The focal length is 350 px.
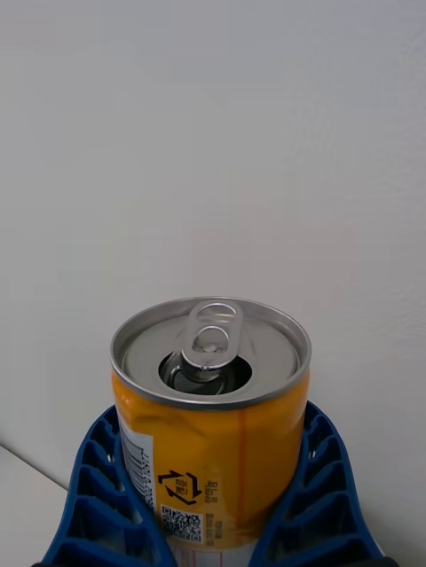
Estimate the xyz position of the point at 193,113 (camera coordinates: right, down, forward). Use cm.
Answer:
(-1.0, -11.2, 22.5)

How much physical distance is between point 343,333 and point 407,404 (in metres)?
0.06

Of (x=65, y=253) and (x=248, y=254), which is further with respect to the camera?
(x=65, y=253)

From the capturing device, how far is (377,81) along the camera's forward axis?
0.557 ft

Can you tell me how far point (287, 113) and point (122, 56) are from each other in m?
0.13

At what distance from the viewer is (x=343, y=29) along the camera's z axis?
0.557 feet

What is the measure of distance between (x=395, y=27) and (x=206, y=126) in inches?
4.33

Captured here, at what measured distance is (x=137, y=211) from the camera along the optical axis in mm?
275

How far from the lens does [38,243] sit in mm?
357

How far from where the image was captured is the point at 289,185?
0.688 ft

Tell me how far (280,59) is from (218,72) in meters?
0.04

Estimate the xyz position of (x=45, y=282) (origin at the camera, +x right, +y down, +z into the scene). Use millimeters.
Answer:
(-175, -4, 371)

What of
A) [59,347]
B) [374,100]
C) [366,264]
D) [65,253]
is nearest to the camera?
[374,100]

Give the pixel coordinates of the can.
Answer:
(211, 425)

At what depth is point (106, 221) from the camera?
0.29 m

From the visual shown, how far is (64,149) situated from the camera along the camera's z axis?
11.63 inches

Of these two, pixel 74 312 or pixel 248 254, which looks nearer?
pixel 248 254

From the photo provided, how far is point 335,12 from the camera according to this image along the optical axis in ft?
0.55
